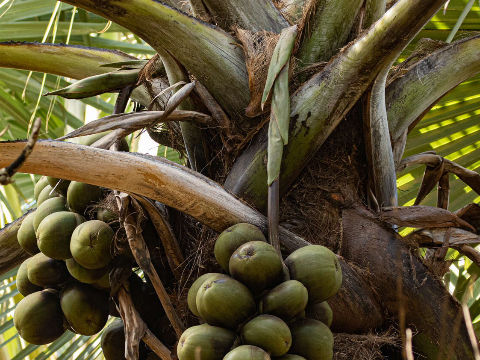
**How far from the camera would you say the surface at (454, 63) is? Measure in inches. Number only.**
103.3

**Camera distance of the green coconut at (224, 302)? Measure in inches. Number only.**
84.1

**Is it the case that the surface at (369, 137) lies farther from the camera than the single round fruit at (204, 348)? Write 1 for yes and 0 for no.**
1

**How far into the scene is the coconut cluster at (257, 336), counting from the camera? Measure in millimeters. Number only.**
2101

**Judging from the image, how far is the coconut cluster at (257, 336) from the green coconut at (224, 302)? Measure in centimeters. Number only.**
10.4

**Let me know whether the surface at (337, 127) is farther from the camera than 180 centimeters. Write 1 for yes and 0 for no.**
1

